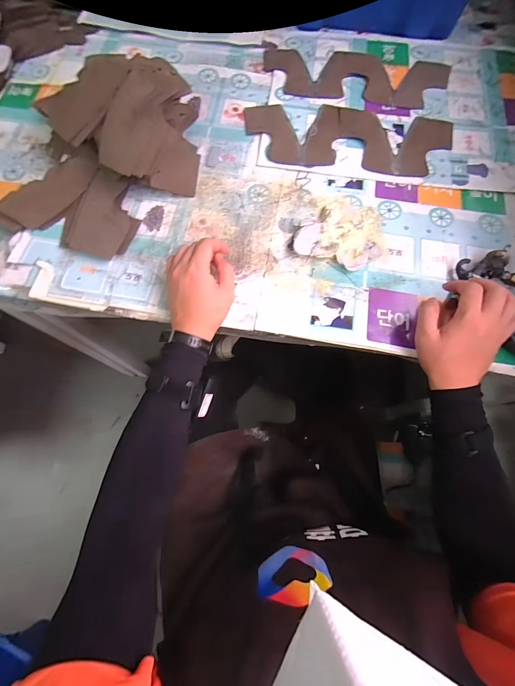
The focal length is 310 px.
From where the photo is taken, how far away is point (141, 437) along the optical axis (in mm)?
363

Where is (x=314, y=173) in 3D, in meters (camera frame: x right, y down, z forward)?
(0.096, -0.289, 0.529)

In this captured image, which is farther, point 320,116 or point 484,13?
point 484,13

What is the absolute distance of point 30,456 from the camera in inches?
52.21

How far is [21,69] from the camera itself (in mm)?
619

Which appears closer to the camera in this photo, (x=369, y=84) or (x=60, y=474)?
(x=369, y=84)

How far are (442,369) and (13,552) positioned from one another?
1641 mm

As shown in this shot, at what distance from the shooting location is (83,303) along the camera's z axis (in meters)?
0.447

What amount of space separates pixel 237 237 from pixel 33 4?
0.716 metres

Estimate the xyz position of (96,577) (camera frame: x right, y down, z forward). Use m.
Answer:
(-0.161, 0.235, 0.310)

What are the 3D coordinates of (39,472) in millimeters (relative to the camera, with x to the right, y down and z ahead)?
(-930, 555, 1327)

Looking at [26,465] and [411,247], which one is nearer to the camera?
[411,247]

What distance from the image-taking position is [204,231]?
490mm

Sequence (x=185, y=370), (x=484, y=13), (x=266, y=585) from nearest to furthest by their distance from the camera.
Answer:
(x=266, y=585)
(x=185, y=370)
(x=484, y=13)

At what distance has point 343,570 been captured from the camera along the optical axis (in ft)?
1.014

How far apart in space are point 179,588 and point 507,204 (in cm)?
79.1

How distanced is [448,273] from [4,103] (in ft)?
2.802

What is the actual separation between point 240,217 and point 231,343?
56.9 cm

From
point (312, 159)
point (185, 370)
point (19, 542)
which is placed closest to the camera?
point (185, 370)

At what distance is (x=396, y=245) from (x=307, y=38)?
529 millimetres

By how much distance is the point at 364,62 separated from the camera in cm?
61.9

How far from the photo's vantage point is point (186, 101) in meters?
0.579

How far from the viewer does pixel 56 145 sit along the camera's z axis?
0.535 m
